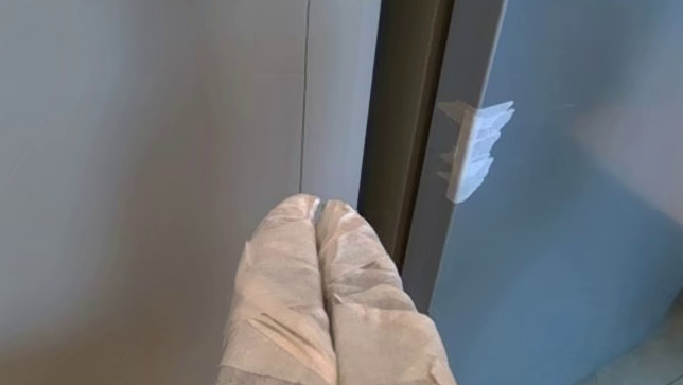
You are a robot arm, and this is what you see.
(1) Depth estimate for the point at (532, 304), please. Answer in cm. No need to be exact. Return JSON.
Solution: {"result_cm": 82}
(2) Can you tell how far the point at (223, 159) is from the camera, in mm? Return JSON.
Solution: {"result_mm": 513}
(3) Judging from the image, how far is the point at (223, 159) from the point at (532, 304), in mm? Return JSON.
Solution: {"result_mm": 464}
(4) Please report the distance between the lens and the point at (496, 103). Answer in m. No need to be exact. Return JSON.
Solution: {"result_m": 0.55}
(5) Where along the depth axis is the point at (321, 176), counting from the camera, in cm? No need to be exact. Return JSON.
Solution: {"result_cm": 60}
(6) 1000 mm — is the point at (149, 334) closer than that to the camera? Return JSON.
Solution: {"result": true}
